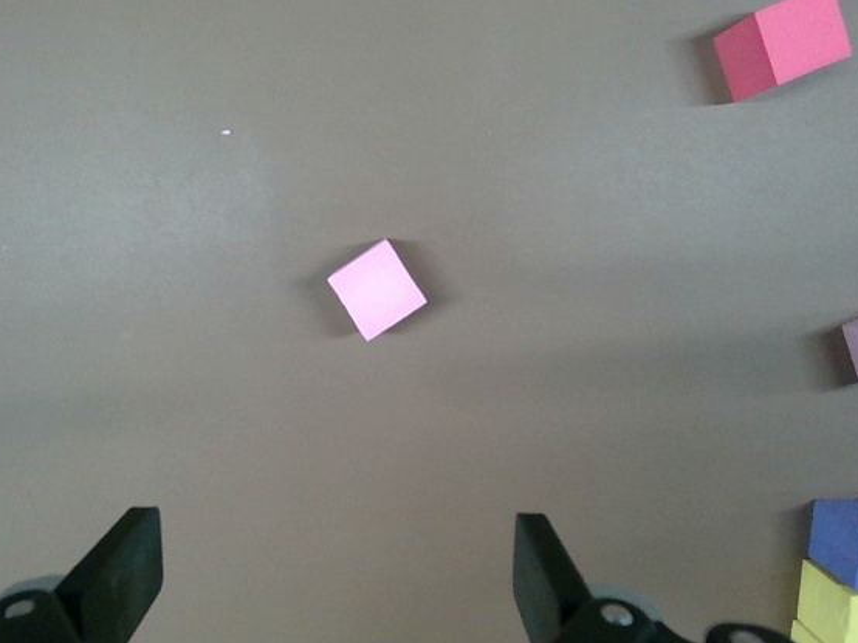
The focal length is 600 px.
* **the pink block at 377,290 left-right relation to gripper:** right
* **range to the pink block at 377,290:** 50 cm
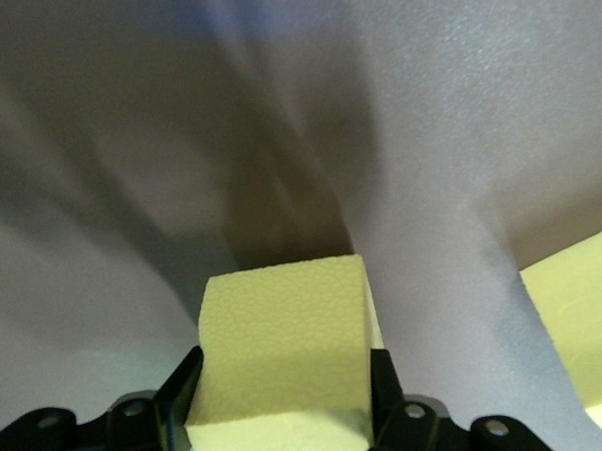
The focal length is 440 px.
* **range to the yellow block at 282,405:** 12 cm
